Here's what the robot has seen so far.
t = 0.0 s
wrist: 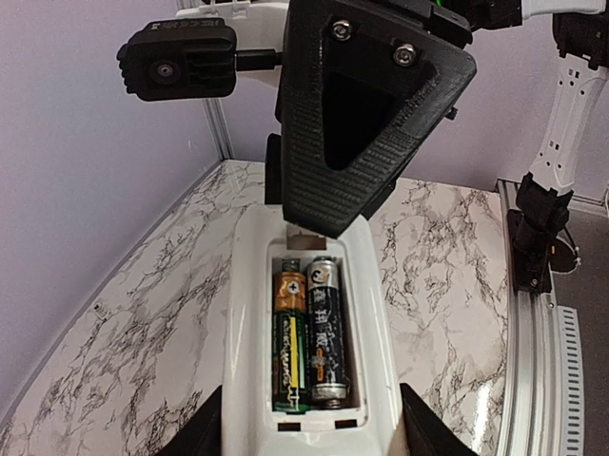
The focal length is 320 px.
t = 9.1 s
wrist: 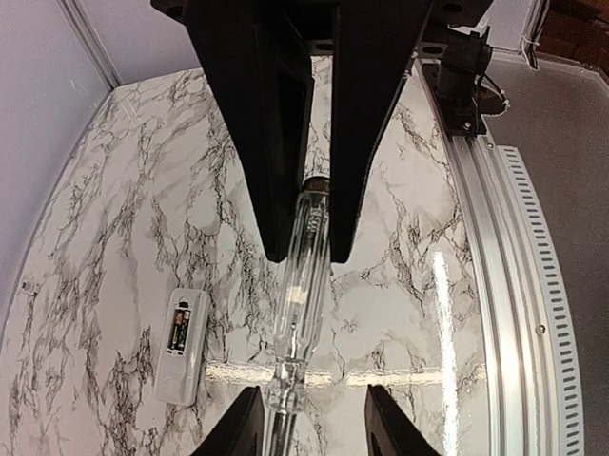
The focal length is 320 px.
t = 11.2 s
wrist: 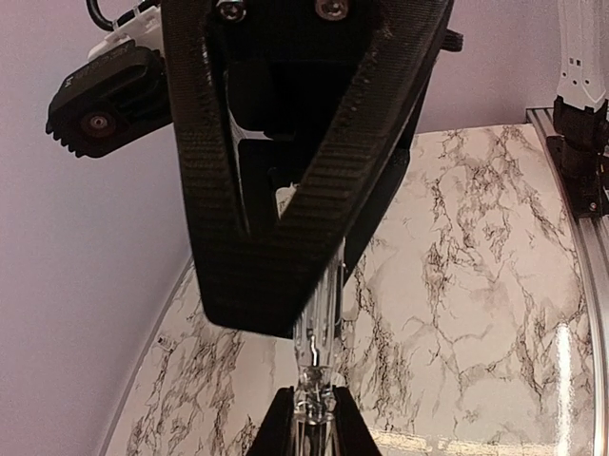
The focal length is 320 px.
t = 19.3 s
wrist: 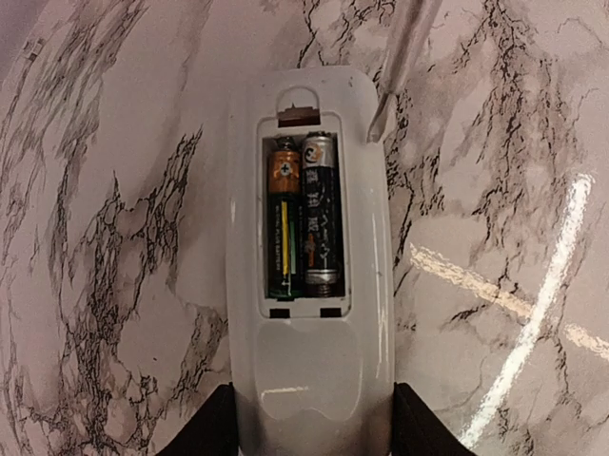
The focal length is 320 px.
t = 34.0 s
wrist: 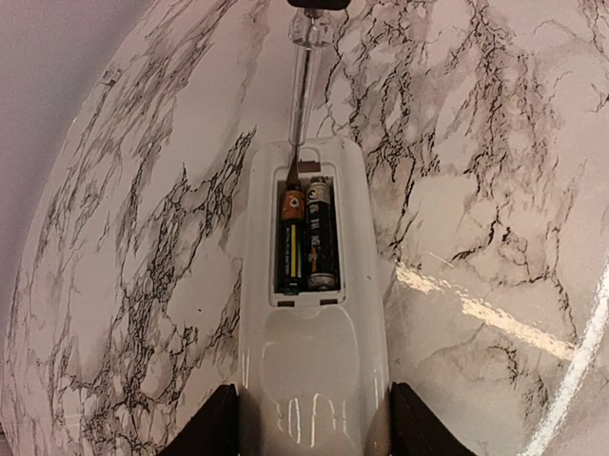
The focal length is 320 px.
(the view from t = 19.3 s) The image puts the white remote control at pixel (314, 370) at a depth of 0.081 m.
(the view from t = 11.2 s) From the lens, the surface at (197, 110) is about 0.056 m away.
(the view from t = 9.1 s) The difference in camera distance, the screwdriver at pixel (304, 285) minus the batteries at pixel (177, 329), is -0.222 m.
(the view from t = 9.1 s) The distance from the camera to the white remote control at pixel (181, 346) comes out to 0.310 m.
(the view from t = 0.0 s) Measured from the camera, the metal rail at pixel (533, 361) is 0.343 m away.
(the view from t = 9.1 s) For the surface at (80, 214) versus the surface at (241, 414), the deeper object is the surface at (80, 214).
